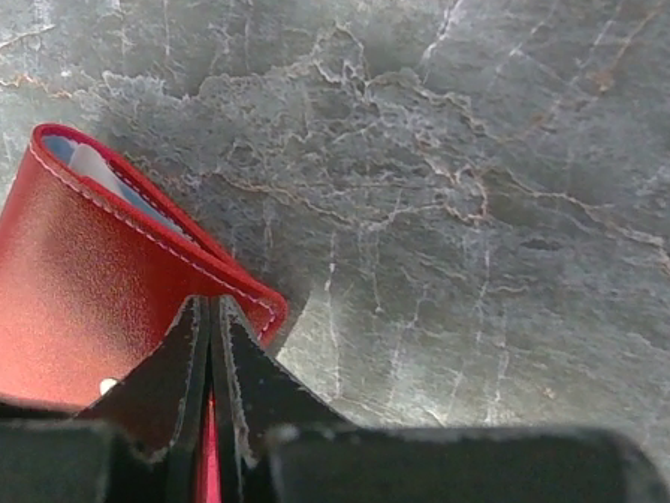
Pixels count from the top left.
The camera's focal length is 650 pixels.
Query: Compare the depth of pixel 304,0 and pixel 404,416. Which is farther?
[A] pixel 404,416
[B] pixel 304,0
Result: [A]
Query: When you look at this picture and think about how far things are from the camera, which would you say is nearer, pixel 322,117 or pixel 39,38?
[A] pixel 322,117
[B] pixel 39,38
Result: [A]
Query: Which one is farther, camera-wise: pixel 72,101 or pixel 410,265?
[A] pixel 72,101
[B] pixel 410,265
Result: [A]
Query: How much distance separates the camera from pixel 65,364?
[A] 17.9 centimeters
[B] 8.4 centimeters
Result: [A]
